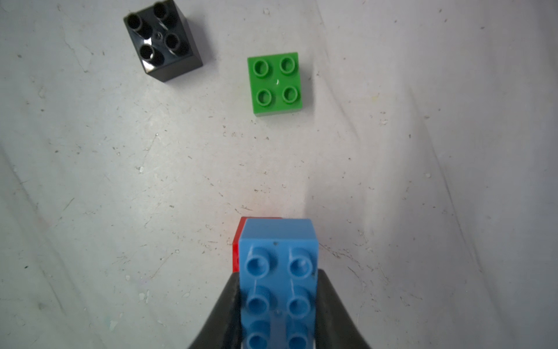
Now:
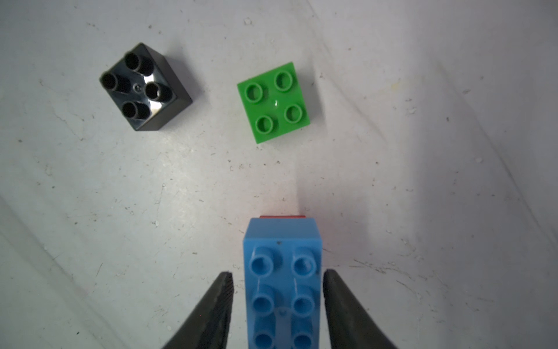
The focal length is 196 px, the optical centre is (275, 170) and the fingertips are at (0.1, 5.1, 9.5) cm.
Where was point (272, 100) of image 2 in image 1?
[275, 79]
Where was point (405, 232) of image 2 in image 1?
[362, 225]
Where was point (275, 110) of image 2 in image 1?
[275, 88]
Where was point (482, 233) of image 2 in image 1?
[422, 237]
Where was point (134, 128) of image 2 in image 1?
[145, 71]
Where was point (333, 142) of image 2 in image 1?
[317, 132]
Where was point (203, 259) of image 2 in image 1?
[178, 214]
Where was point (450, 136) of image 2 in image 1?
[409, 150]
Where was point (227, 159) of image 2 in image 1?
[222, 124]
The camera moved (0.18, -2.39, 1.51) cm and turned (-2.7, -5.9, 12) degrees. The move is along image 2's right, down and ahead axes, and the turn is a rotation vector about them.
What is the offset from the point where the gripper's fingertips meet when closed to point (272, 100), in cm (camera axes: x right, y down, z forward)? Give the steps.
Match in image 1: (275, 79)
Lens distortion: small, but non-square pixels can throw off triangulation
Depth ≈ 10.6 cm
Right of the camera ≈ -0.1 cm
Down from the camera ≈ -3.5 cm
Offset = (right, down, depth) - fingertips = (-0.1, -3.5, 10.6) - (0.1, 5.1, 9.5) = (-0.2, -8.6, 1.1) cm
If I closed now, would that point be between the fingertips? no
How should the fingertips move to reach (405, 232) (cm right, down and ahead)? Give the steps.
Match in image 1: (362, 225)
Lens distortion: small
Corrected for the turn = (362, 225) rotated by (2.7, 5.9, -12) degrees = (395, 196)
Shift in y = 196 - 232 = -36 px
Pixels from centre = 196 - 170 = 26 px
Depth = (focal length × move down - pixels from centre × move ahead) / shift = (196 × (-2.39) - 26 × 1.51) / (-36) = (-468.44 - 39.26) / (-36) = -507.7 / (-36) = 14.1 cm
Right of the camera ≈ 9.4 cm
Down from the camera ≈ 4.2 cm
Offset = (right, down, depth) - fingertips = (9.4, 4.2, 14.1) - (0.1, 5.1, 9.5) = (9.3, -0.9, 4.6) cm
If I closed now, would that point be between the fingertips? no
